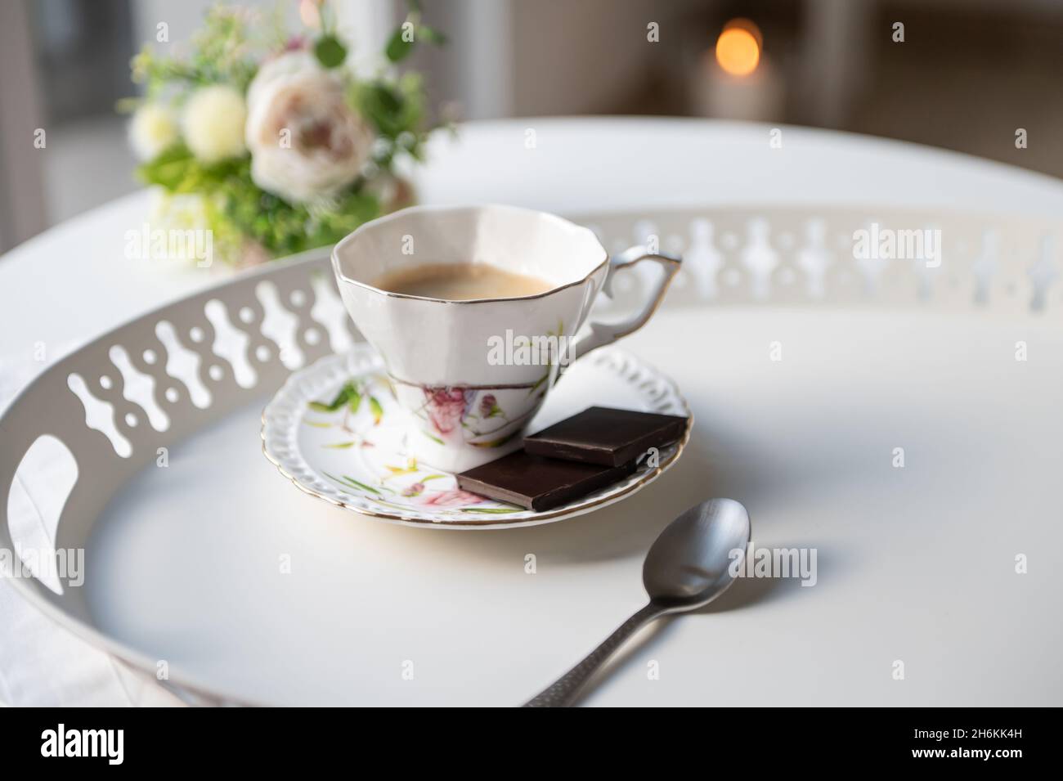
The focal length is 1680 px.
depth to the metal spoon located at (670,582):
48.9 cm
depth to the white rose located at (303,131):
74.3 cm
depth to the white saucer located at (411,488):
53.2 cm
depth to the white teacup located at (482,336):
52.0 cm
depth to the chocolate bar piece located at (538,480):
51.2 cm
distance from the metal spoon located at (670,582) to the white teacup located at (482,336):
9.7 cm
